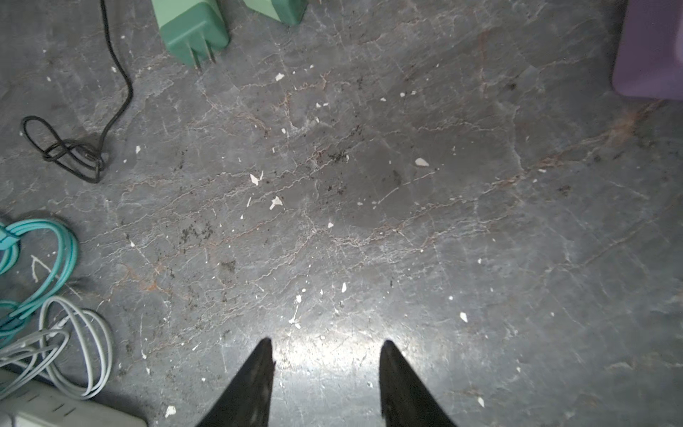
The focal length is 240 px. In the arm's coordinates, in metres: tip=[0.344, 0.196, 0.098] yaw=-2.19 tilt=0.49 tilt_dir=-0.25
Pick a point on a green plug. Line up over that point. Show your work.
Green plug: pixel (192, 33)
Going straight down, the gripper lands at: (347, 283)
Gap right in the picture ≈ -0.106 m
Gap up in the picture ≈ 0.170 m
Picture right, in the arm's axes = (cos(yaw), sin(yaw)) = (cos(-2.19), sin(-2.19)) = (-0.580, -0.814)
Picture up, in the arm's axes = (-sin(yaw), cos(yaw)) = (0.814, -0.580)
Move = gap right * picture right + gap up * picture up = -0.106 * (-0.580, -0.814) + 0.170 * (0.814, -0.580) = (0.200, -0.012) m
New position = tip + move = (0.344, 0.196) + (0.200, -0.012) = (0.544, 0.184) m
Distance to move = sqrt(0.200^2 + (-0.012)^2) = 0.200 m
Lined up to begin with (within 0.02 m)? 0.200 >= 0.02, so no
